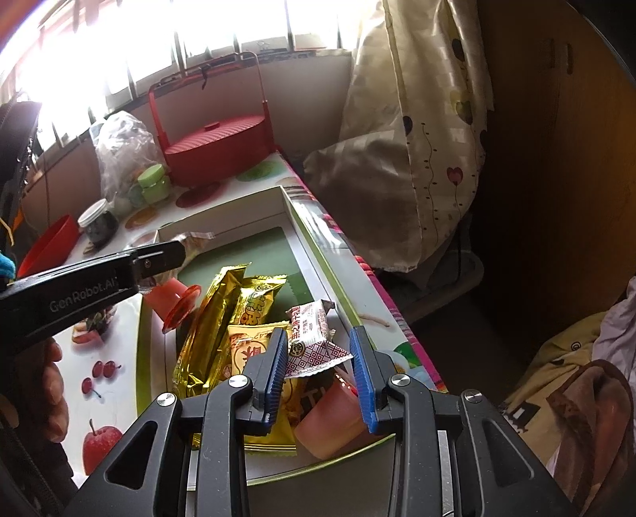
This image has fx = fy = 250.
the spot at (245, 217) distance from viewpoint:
26 cm
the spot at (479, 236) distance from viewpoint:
62 cm
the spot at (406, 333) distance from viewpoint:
16 cm
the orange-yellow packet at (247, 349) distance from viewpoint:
12 cm
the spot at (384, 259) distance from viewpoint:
54 cm
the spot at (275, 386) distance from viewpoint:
8 cm
